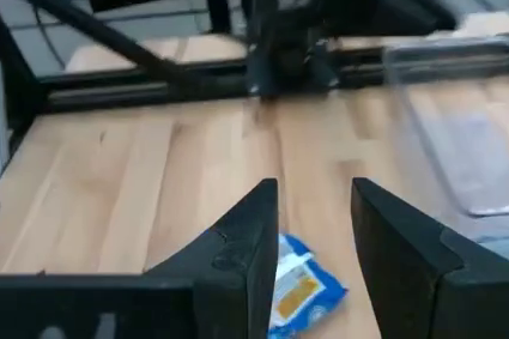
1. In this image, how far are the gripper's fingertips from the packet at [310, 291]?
approximately 240 millimetres
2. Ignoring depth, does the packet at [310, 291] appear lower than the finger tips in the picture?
yes
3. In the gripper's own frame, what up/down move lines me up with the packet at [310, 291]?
183 millimetres down
